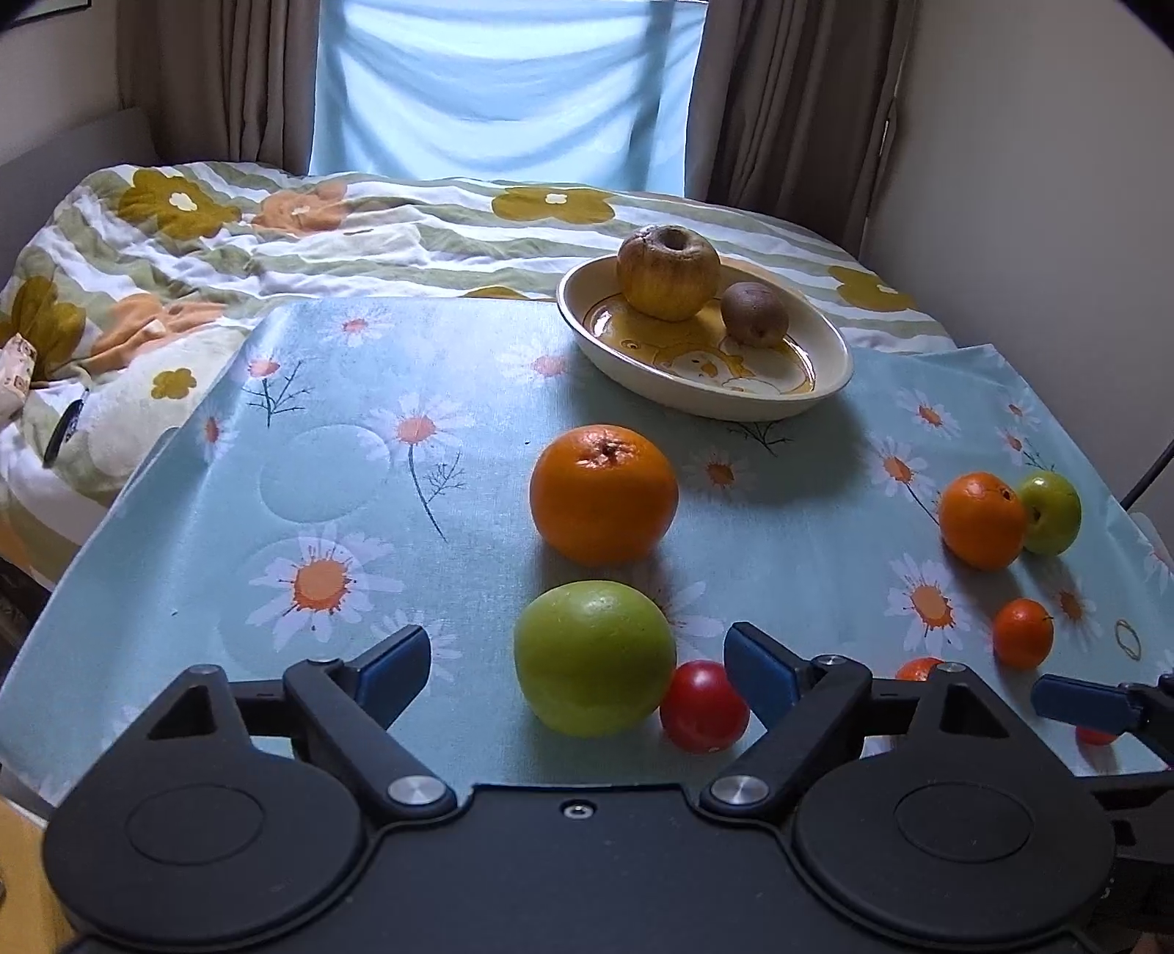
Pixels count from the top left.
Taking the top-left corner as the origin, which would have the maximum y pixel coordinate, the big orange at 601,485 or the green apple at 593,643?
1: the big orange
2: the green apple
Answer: 2
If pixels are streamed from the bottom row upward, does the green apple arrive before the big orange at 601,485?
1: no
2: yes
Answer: 2
